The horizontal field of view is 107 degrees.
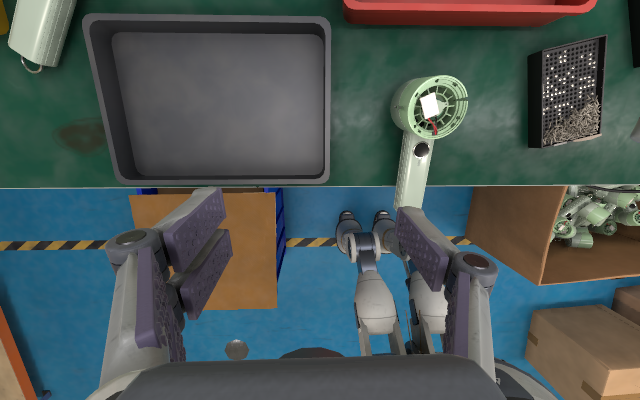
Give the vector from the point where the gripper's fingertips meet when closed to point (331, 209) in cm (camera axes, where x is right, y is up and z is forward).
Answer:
(5.8, -2.8, 99.2)

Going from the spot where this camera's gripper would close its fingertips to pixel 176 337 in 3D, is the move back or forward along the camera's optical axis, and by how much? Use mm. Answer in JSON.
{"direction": "back", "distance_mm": 51}

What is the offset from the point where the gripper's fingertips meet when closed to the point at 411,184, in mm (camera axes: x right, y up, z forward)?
(120, 36, 171)

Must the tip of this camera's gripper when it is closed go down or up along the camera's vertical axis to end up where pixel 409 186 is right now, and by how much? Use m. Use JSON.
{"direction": "up", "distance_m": 0.033}

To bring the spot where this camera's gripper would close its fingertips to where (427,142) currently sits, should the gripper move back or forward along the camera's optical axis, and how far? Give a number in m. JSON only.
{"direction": "forward", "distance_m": 0.150}

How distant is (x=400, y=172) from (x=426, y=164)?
1.25 inches

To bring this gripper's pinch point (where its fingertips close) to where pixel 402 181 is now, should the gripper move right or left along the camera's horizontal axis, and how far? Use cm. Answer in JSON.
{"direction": "right", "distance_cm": 10.9}

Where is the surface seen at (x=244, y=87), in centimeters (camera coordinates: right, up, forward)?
(-9.2, 13.8, 29.3)

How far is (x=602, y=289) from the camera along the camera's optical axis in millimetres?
1281

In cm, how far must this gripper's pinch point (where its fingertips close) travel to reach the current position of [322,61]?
24.1

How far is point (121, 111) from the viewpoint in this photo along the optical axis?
0.956ft

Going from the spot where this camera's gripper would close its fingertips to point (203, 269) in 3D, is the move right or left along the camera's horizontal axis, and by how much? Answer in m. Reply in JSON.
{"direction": "left", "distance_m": 0.049}

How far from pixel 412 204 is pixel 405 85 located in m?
0.145

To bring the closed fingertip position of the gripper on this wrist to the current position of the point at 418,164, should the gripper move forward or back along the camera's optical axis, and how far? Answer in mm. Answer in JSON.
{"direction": "forward", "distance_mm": 160}

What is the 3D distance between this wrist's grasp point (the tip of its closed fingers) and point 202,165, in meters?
0.246

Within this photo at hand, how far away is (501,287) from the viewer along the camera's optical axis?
1260 mm

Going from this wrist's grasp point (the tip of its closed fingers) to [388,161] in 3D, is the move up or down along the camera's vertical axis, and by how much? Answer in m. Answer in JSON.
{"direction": "up", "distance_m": 0.068}

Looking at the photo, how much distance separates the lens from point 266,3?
274 millimetres

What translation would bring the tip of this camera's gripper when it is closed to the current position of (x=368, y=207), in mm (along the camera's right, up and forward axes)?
(232, -19, 995)

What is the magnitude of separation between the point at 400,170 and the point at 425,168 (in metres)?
0.029
